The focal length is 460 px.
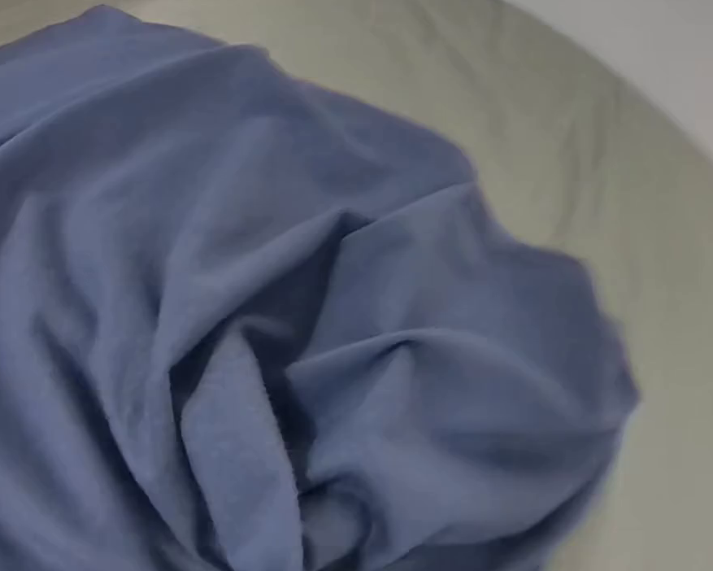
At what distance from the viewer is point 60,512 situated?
82 mm

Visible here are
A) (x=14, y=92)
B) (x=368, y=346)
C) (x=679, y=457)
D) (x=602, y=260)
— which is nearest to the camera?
(x=368, y=346)

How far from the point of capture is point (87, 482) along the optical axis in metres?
0.087

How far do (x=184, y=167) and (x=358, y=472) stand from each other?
0.380ft

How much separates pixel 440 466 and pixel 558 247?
18.0 cm

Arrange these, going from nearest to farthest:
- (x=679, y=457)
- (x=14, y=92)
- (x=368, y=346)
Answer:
1. (x=368, y=346)
2. (x=14, y=92)
3. (x=679, y=457)

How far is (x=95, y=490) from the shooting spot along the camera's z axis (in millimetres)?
87

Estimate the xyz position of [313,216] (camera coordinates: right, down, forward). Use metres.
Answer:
(-0.014, -0.023, 0.152)

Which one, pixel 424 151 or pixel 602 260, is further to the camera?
pixel 602 260

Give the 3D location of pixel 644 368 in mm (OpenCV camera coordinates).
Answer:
(160, 36, 225)

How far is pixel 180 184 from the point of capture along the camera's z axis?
0.147 m

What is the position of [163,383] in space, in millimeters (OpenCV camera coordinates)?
(-44, 22, 98)

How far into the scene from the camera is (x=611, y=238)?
11.52 inches

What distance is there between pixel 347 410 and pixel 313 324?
3.0cm

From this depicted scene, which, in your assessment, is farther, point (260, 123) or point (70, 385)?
point (260, 123)

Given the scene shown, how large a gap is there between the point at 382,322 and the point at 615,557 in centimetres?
13.9

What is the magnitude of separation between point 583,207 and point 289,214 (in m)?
0.234

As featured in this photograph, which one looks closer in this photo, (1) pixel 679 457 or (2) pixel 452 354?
(2) pixel 452 354

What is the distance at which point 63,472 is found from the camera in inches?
3.45

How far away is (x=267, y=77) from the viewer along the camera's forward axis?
0.197 m

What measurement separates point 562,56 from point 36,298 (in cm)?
74.2

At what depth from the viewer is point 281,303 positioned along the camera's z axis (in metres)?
0.127

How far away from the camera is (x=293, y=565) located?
8.0 cm
